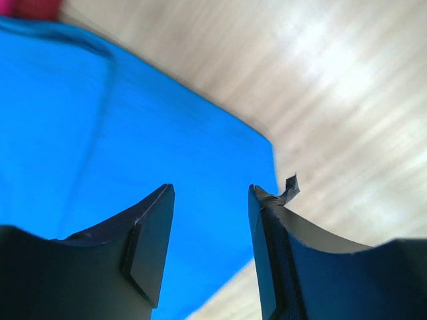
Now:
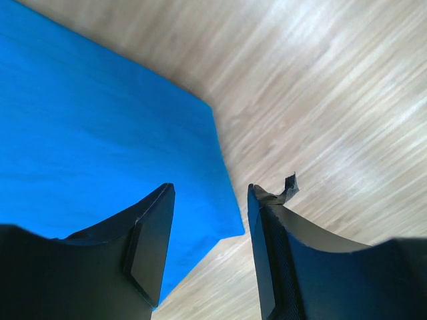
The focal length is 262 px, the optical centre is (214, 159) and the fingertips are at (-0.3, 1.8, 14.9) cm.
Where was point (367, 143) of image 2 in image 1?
[389, 179]
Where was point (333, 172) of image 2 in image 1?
[362, 201]
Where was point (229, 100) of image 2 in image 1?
[285, 140]
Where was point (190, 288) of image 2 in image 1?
[232, 293]
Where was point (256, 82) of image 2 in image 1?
[305, 128]
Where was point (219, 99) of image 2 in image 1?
[278, 139]
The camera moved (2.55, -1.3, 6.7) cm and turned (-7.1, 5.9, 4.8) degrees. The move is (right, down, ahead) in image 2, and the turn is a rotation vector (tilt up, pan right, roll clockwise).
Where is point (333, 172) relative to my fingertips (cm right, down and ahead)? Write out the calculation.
Match in image 1: (362, 201)
Lens distortion: small
Corrected for the turn = (362, 201) rotated by (7.1, -5.9, -4.8) degrees = (329, 156)
Shift in y = 156 - 172 = -16 px
Pixels from centre = 156 - 159 = -3 px
Depth = (focal length · move down - pixels from centre · move ahead) / shift = (262 · (-1.3) - (-3) · 6.7) / (-16) = (-340.6 - (-20.1)) / (-16) = -320.5 / (-16) = 20.0 cm
Right of the camera = (x - centre x) · depth / focal length = (333 - 214) · 20.0 / 262 = 9.1 cm
Down from the camera = (y - centre y) · depth / focal length = (172 - 159) · 20.0 / 262 = 1.0 cm
Offset = (right, down, depth) - fingertips = (9.1, 1.0, 20.0) - (-0.3, 1.8, 14.9) = (9.4, -0.8, 5.1) cm
Between the fingers? no
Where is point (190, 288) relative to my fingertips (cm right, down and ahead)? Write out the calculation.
Match in image 1: (232, 293)
Lens distortion: small
Corrected for the turn = (232, 293) rotated by (7.1, -5.9, -4.8) degrees = (214, 253)
Shift in y = 253 - 288 = -35 px
Pixels from centre = 253 - 159 = 94 px
Depth = (focal length · move down - pixels from centre · move ahead) / shift = (262 · (-1.3) - 94 · 6.7) / (-35) = (-340.6 - 629.8) / (-35) = -970.4 / (-35) = 27.7 cm
Right of the camera = (x - centre x) · depth / focal length = (190 - 214) · 27.7 / 262 = -2.5 cm
Down from the camera = (y - centre y) · depth / focal length = (288 - 159) · 27.7 / 262 = 13.6 cm
Offset = (right, down, depth) - fingertips = (-2.5, 13.6, 27.7) - (-0.3, 1.8, 14.9) = (-2.2, 11.8, 12.8) cm
Between the fingers? no
